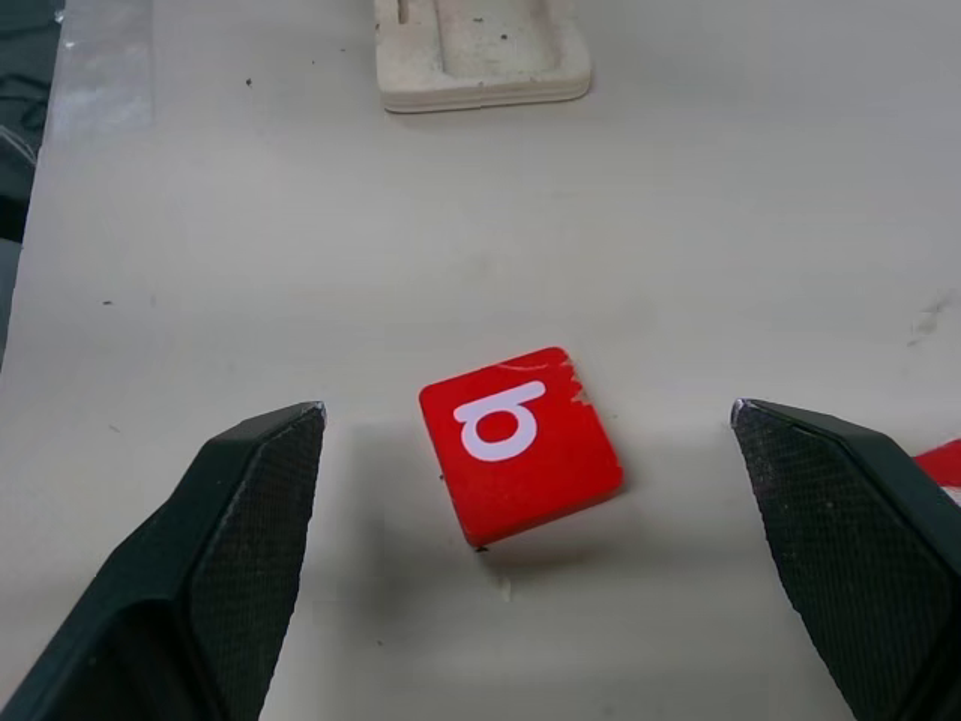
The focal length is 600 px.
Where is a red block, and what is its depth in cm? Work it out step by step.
Pixel: (526, 451)
Edge pixels: (492, 365), (549, 520)
Apparent size = sqrt((549 - 492)^2 + (520 - 365)^2) = 165 px
Physical size ≈ 3.0 cm
Distance from the camera = focal length * physical size / apparent size = 600 * 3.0 / 165 = 10.9 cm
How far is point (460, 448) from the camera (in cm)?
10.4
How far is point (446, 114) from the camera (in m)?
0.16
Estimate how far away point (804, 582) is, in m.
0.08
